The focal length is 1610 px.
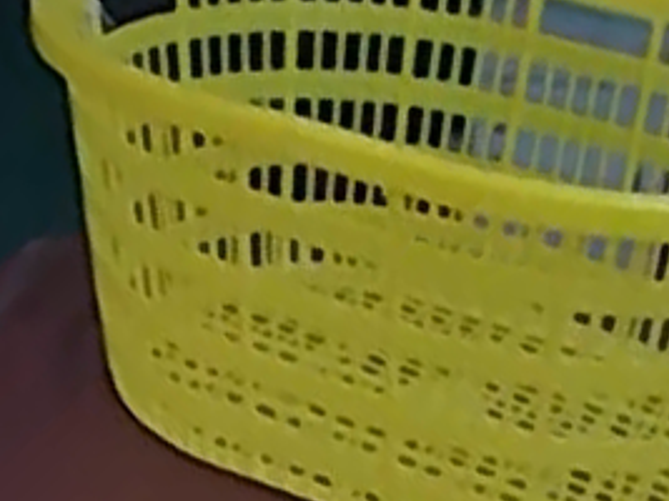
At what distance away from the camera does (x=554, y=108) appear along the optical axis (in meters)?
1.31

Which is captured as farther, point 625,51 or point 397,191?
point 625,51

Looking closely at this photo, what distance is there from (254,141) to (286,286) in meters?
0.10

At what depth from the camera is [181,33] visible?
130.8cm

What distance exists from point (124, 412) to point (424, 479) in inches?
10.62

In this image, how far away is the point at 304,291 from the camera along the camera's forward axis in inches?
38.92

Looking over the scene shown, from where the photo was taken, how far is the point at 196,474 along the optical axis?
112.3 centimetres

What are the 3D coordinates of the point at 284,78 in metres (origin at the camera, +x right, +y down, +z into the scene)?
(-0.041, -0.143, 1.342)

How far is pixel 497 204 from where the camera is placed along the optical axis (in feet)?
2.78

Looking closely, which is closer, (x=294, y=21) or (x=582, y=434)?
(x=582, y=434)

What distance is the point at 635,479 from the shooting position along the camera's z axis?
0.96 m

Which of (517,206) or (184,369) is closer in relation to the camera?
(517,206)

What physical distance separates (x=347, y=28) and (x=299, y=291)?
0.43 meters

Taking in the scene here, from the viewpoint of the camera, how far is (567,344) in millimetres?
964

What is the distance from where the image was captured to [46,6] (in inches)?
44.47

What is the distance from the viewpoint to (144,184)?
3.403 ft

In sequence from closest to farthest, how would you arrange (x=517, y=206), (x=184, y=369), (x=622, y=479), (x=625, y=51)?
(x=517, y=206) → (x=622, y=479) → (x=184, y=369) → (x=625, y=51)

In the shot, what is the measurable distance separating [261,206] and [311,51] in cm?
42.6

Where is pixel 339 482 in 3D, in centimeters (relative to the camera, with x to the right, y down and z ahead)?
(0.4, 15.1, 105.9)

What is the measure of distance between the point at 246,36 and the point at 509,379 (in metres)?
0.50

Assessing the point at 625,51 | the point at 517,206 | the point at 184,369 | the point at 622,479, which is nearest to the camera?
the point at 517,206

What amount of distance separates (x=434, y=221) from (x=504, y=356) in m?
0.12

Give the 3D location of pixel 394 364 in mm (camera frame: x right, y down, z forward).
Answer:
(36, 69, 975)
